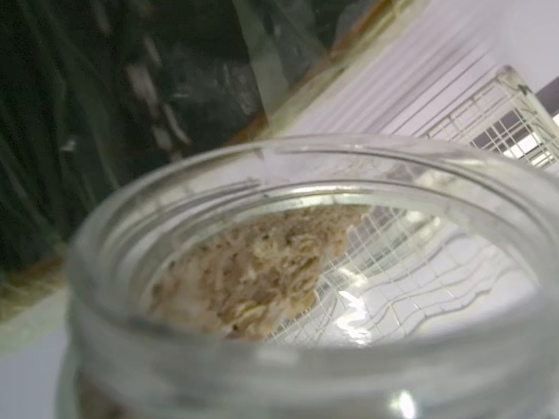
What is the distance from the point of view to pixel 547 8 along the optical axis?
258 mm

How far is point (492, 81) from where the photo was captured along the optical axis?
0.28m

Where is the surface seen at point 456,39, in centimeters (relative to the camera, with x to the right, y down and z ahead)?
(16.3, -14.6, 30.4)

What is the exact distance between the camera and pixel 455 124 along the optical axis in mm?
310

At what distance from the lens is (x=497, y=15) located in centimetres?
28.0

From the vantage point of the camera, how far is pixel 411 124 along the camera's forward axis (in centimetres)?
33.9

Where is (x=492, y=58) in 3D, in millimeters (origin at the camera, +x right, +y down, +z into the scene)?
(187, -124, 286)

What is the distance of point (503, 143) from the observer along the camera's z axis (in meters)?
0.28

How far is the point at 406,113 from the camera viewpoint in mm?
342

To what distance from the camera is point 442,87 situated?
0.32 meters

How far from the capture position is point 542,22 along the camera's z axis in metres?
0.26
